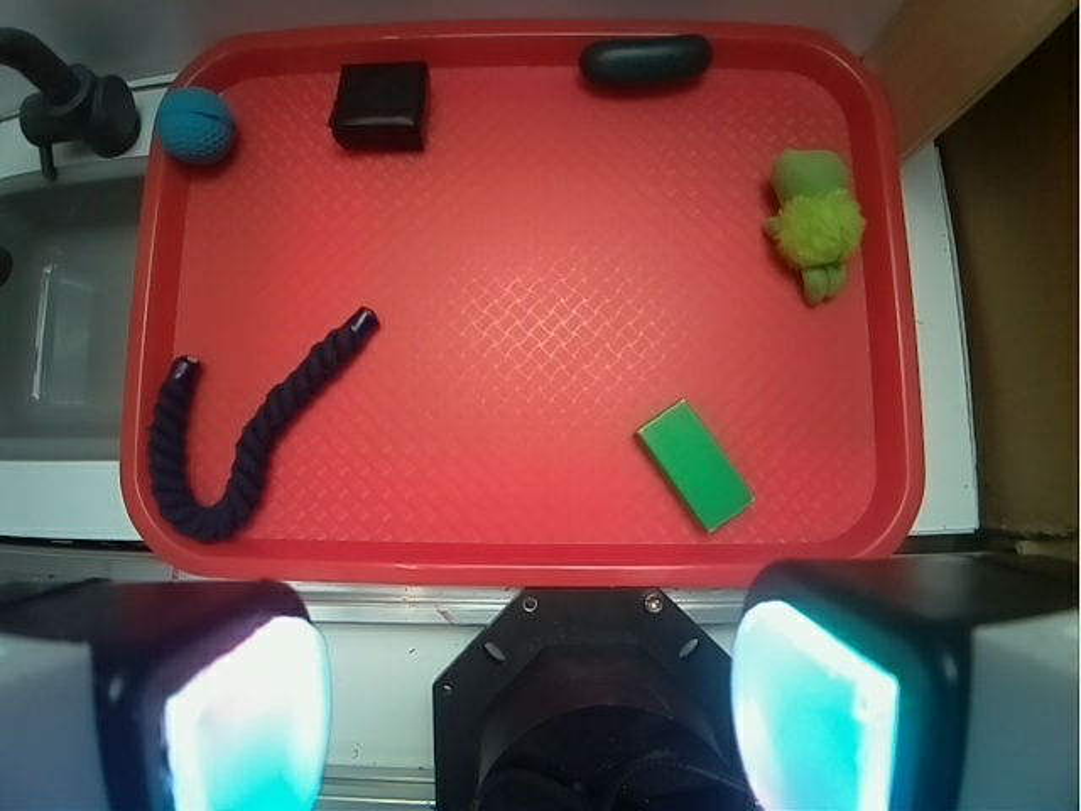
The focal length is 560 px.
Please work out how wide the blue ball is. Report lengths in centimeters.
4.1
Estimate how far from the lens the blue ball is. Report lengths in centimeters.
28.2
